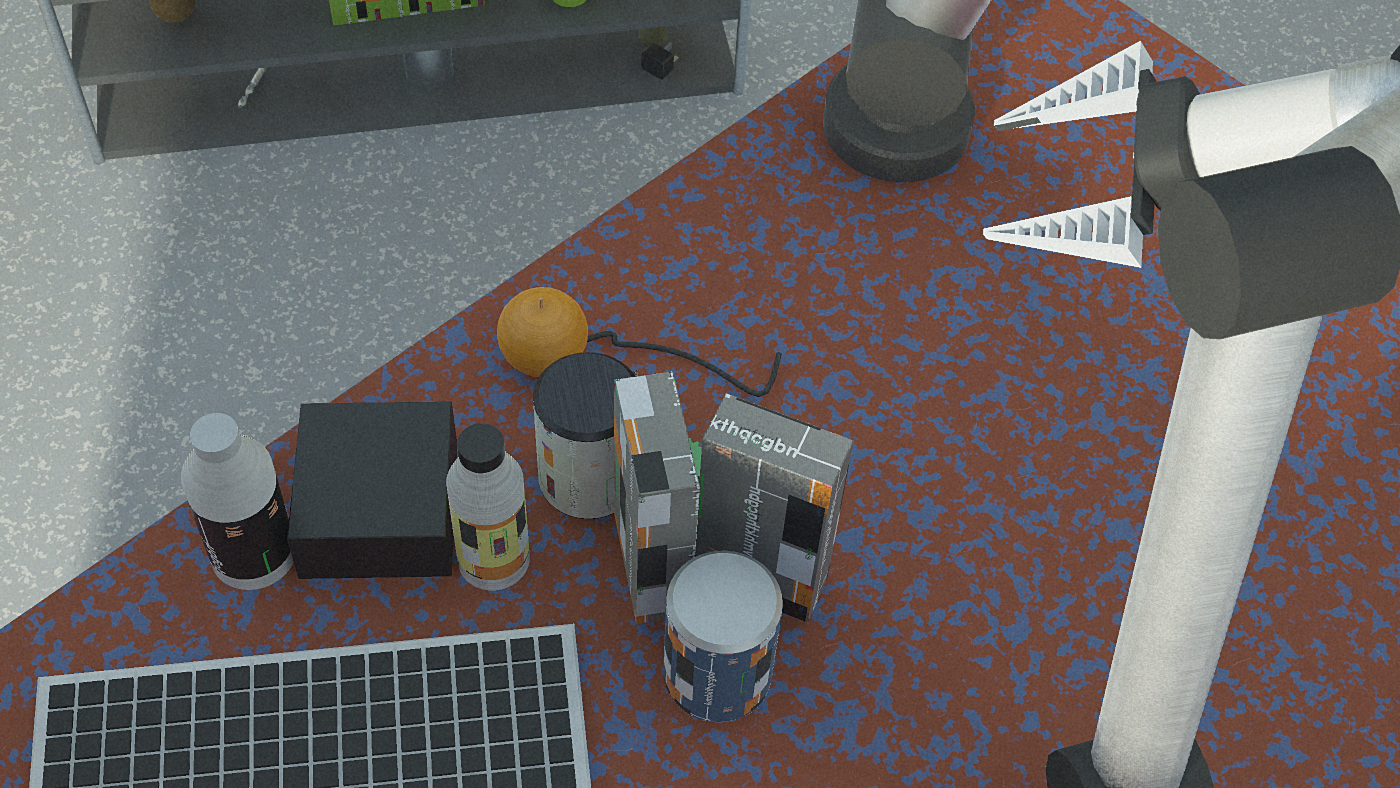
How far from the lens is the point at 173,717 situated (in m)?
1.21

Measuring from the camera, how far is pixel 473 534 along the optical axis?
1.23m

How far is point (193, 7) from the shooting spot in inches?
92.67

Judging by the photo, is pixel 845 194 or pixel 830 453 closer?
pixel 830 453

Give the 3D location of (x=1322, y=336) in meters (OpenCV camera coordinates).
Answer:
(0.488, -0.045, 1.441)

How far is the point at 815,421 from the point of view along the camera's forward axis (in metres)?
1.38

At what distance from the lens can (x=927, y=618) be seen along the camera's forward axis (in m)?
1.29

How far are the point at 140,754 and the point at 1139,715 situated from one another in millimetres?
637

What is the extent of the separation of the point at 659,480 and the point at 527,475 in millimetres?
225

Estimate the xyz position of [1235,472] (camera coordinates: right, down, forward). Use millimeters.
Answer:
(245, 36, 841)

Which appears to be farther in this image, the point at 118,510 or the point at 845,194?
the point at 118,510

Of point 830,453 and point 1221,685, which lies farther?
point 1221,685

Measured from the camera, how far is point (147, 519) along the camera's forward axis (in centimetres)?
212.4

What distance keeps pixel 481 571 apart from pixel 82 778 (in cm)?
28.9

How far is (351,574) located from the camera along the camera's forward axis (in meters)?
1.28

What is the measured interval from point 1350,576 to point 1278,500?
0.07m

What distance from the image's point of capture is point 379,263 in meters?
2.35
